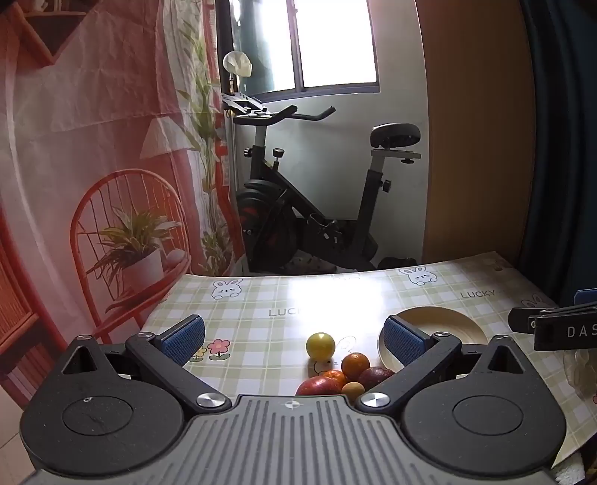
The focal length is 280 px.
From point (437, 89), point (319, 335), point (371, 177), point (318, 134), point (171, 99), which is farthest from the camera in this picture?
point (318, 134)

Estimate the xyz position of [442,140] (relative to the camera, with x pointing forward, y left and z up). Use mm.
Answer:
(614, -394, 290)

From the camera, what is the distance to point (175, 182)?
802mm

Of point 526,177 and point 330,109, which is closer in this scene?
point 526,177

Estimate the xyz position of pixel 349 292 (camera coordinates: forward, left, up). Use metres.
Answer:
(0.581, -0.122, -0.087)

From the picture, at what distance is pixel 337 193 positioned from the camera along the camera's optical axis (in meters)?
1.492

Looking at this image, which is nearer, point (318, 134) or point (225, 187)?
point (225, 187)

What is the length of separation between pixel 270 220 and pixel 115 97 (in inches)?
36.81

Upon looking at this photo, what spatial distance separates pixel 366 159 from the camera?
4.392ft

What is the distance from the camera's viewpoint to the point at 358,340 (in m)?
0.453

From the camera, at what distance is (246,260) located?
1.474 metres

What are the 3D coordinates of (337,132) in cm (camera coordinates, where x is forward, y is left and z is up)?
(133.2, -23.2, 61.3)

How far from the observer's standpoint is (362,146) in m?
1.314

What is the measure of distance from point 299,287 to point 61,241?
1.838 feet

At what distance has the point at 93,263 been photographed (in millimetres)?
552

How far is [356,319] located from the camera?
0.501 meters

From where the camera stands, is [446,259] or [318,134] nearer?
[446,259]

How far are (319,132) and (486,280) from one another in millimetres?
1133

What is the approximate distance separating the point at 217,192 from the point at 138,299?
0.667 m

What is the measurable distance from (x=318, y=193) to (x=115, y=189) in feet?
3.688

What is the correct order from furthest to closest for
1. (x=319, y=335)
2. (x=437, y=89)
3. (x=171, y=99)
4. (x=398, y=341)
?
(x=171, y=99) → (x=437, y=89) → (x=319, y=335) → (x=398, y=341)

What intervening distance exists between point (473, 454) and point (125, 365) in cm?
10.9

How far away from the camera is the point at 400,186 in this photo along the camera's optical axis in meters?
1.353
